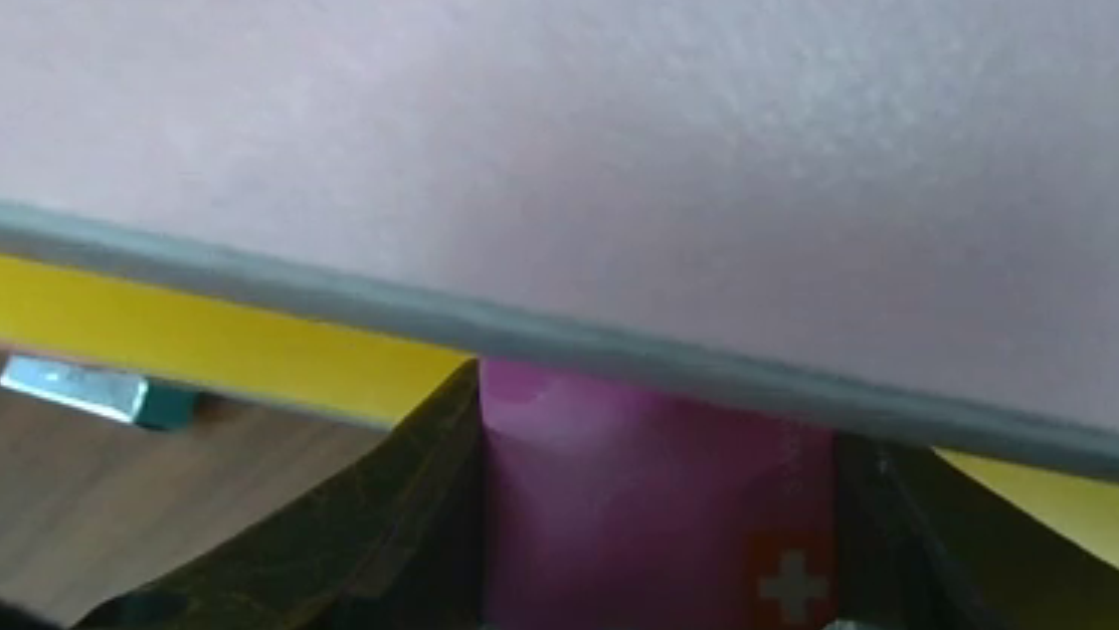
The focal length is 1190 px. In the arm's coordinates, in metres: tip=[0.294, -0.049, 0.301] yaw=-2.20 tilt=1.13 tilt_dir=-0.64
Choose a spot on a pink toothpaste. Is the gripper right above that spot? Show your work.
Pink toothpaste: pixel (646, 495)
Going straight down, the gripper lands at: (662, 491)
Gap right in the picture ≈ -0.001 m
Gap up in the picture ≈ -0.016 m
Picture right, in the arm's axes = (cos(yaw), sin(yaw)) = (cos(-2.20), sin(-2.20)) = (-0.589, -0.808)
Picture up, in the arm's axes = (-sin(yaw), cos(yaw)) = (0.808, -0.589)
Move = gap right × picture right + gap up × picture up = -0.001 × (-0.589, -0.808) + (-0.016) × (0.808, -0.589) = (-0.012, 0.010) m
Goal = tip + move = (0.294, -0.049) + (-0.012, 0.010) = (0.282, -0.039) m
Distance to move = √((-0.012)² + 0.010²) = 0.016 m
Lined up (within 0.02 m)? 0.016 < 0.02, so yes
